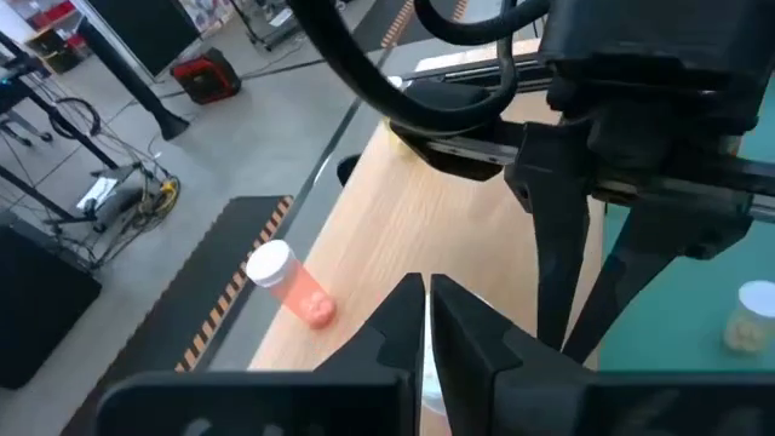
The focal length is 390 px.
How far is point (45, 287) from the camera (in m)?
1.985
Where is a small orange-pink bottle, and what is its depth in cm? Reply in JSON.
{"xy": [292, 280], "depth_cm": 21.4}
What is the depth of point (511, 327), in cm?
7.2
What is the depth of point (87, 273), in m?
2.250
